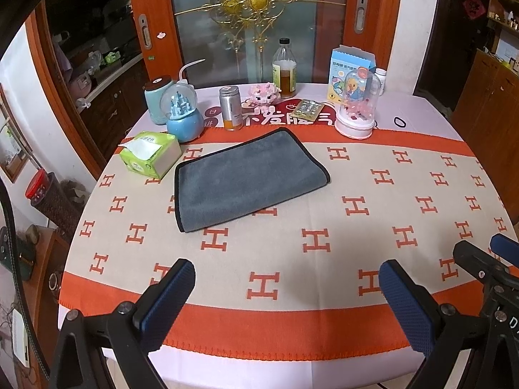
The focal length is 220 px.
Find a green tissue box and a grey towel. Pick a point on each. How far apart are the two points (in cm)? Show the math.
Green tissue box: at (150, 154), depth ~ 40.5 cm
Grey towel: at (247, 179), depth ~ 42.8 cm
Gap across the image ~ 22.3 cm
Depth gap = 42.8 - 40.5 = 2.3 cm
Straight-line distance = sqrt(gap across the image**2 + depth gap**2) = sqrt(22.3**2 + 2.3**2) = 22.4 cm
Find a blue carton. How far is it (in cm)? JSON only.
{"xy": [349, 64], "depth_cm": 52.6}
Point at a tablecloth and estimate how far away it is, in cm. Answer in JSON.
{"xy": [322, 207], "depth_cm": 40.4}
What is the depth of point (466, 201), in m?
0.413
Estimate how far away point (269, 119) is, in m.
0.579
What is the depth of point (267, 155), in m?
0.469
